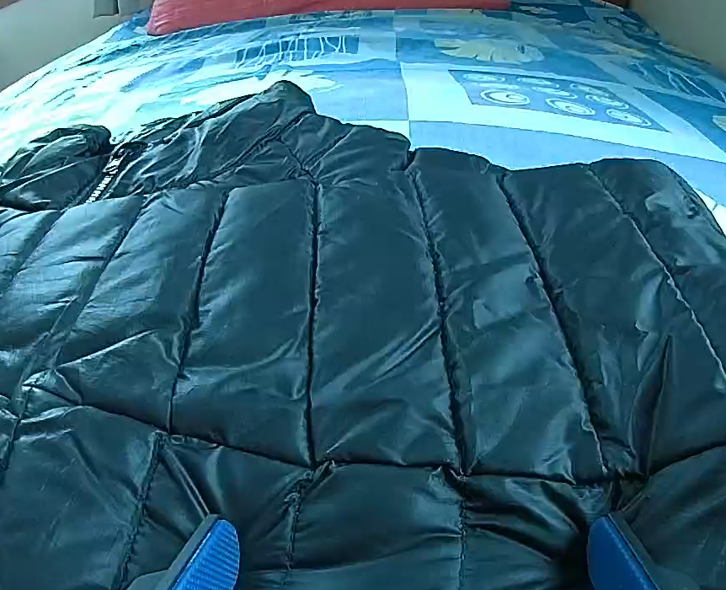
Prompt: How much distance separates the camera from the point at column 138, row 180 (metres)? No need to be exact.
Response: That's 0.25 metres.

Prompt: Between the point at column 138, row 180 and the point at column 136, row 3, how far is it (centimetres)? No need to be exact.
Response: ~152 centimetres

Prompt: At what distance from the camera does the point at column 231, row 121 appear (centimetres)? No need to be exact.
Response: It's about 28 centimetres away.

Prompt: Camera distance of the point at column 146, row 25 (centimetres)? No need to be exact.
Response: It's 118 centimetres away.

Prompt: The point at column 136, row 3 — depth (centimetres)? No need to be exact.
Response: I'd estimate 134 centimetres.

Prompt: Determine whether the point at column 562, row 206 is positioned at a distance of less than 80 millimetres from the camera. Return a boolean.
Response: false

